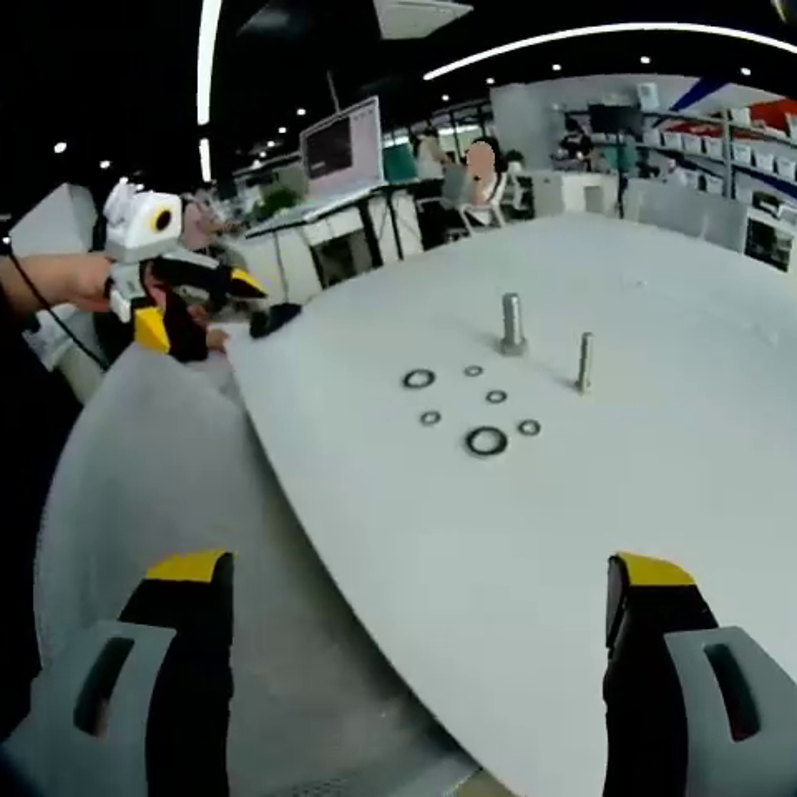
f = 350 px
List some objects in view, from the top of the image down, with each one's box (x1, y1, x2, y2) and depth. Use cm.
computer monitor: [301, 96, 384, 198], 72.2 cm
silver metal bolt: [500, 294, 528, 355], 36.7 cm
silver metal bolt: [576, 332, 594, 394], 28.3 cm

